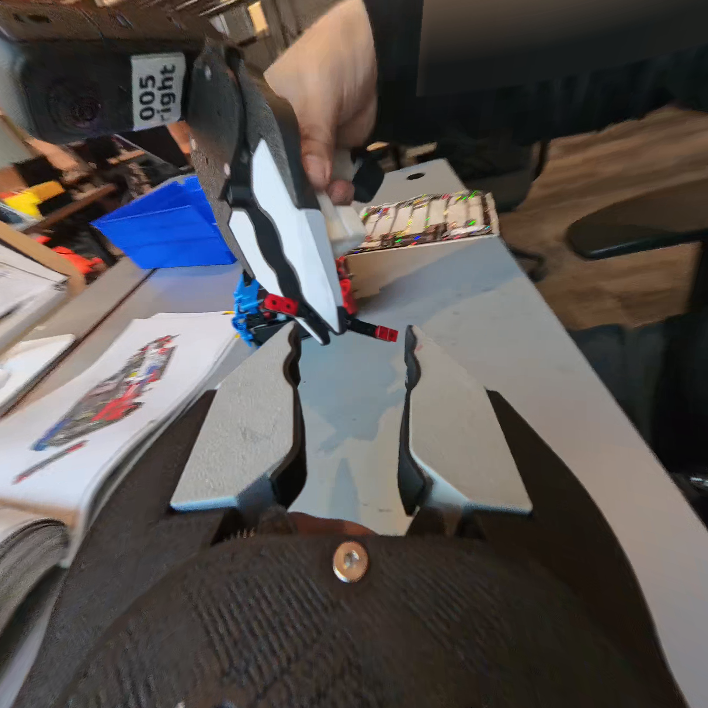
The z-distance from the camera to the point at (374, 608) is 1.8 inches.
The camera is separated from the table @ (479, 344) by 9.4 inches.
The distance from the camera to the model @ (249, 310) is 11.8 inches.
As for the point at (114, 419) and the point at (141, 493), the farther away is the point at (114, 419).
